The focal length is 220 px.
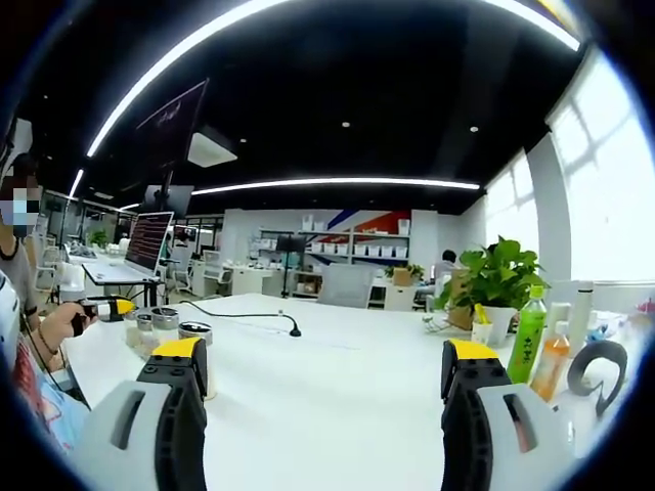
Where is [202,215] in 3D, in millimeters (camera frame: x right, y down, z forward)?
(-3713, -890, 5698)

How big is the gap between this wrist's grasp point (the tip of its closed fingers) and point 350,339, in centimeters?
56.9

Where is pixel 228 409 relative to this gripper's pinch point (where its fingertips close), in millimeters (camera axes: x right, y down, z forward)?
(-155, 190, 99)

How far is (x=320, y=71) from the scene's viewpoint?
152.2cm

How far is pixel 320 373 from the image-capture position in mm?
394

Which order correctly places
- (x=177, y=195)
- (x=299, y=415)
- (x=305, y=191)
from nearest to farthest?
(x=299, y=415), (x=177, y=195), (x=305, y=191)

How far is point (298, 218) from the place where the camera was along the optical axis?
569.5 centimetres

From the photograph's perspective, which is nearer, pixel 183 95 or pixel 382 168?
pixel 183 95

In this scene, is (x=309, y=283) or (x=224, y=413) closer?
(x=224, y=413)

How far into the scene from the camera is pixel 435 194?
4.396 metres

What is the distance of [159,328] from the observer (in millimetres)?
258

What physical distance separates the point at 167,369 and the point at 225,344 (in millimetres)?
497

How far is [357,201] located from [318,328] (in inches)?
193.66

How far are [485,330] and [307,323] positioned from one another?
24.53 inches

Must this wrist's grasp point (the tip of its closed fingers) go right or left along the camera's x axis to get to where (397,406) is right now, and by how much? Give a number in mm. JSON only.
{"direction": "right", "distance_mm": 109}

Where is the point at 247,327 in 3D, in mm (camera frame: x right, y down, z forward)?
(-256, 271, 636)

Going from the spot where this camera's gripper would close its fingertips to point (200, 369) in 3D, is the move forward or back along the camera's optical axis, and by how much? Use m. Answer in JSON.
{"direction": "back", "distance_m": 0.047}

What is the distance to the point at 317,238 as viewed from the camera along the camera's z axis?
5527 millimetres

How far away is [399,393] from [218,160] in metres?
3.805

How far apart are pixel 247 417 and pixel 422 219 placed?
5.539 m

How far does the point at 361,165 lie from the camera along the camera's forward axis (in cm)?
344.1

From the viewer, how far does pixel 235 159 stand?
10.599 ft

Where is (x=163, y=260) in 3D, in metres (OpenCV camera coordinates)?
(-1.588, 0.152, 1.671)

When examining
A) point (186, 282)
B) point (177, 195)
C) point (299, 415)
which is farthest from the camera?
point (186, 282)

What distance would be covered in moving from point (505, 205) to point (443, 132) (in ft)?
5.590

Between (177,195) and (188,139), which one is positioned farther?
(177,195)

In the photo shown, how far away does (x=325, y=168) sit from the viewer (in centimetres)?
367.3
